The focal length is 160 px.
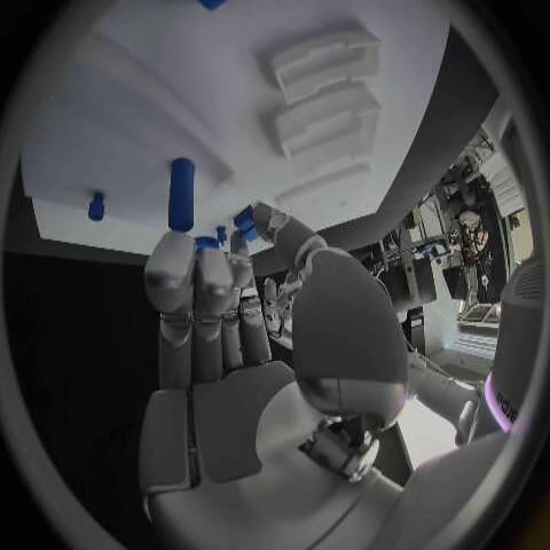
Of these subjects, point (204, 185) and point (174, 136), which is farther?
point (204, 185)

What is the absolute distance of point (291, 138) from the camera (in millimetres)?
80

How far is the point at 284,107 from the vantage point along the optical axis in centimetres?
7.6

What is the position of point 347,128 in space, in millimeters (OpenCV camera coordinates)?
(61, -92, 93)

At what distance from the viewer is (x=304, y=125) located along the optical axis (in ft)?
0.252

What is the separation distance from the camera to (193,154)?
87mm

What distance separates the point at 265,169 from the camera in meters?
0.126

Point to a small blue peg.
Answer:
(95, 206)

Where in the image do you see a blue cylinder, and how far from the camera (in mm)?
[182, 193], 80 mm

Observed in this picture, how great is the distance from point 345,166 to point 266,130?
0.091m

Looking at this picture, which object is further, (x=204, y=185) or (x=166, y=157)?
(x=204, y=185)

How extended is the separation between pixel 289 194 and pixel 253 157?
0.229 ft

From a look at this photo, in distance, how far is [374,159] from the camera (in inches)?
4.86

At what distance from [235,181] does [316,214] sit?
15.0 centimetres

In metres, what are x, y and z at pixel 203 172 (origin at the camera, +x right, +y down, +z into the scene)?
(-0.053, -0.065, 0.106)

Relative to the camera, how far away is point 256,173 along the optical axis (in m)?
0.129

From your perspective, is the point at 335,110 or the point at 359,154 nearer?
the point at 335,110

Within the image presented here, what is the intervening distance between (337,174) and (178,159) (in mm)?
149

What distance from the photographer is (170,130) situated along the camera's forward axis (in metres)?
0.066
